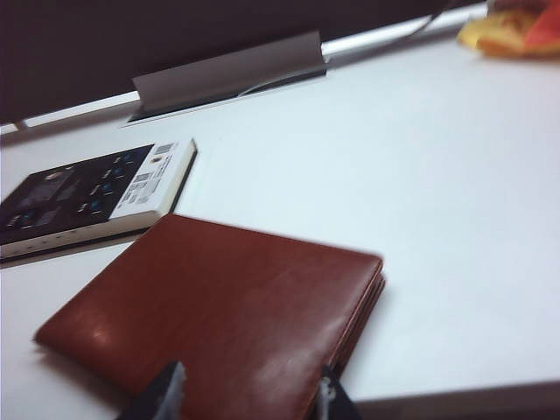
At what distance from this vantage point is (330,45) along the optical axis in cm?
75.6

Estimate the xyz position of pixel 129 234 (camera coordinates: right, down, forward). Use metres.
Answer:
(-0.160, 0.027, 0.411)

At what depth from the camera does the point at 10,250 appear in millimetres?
424

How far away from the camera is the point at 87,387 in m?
0.267

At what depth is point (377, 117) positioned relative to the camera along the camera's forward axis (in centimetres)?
49.0

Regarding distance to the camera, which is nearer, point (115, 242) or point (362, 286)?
point (362, 286)

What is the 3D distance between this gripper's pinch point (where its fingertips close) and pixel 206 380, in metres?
0.141

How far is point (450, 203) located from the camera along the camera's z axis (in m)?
0.324

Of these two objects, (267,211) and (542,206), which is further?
(267,211)

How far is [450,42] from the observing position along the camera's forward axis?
0.652 meters

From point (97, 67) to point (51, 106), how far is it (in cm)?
15.0

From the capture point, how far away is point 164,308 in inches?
10.83

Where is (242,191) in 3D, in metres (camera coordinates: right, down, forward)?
(-0.045, -0.019, 0.425)

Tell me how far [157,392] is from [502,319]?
0.212 metres

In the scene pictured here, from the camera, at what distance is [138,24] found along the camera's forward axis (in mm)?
745

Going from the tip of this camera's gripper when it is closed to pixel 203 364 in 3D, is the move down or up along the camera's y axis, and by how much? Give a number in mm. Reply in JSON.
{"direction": "down", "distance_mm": 52}

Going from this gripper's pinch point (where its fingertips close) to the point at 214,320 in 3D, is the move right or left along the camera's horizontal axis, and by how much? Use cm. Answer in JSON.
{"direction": "left", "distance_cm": 3.6}

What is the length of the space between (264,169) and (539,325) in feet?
1.007

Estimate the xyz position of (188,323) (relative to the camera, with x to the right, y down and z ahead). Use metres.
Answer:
(-0.062, 0.074, 0.258)

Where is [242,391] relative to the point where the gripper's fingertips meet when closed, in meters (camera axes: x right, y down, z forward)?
(-0.013, 0.058, 0.113)

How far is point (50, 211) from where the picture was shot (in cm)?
45.0

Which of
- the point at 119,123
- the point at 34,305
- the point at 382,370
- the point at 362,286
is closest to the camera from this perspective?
the point at 382,370

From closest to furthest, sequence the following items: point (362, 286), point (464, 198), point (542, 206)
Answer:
point (362, 286) → point (542, 206) → point (464, 198)

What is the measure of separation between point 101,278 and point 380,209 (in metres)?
0.237

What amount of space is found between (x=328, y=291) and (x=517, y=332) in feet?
0.347

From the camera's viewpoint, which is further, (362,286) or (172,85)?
(172,85)

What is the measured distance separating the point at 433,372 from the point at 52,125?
90.6 centimetres
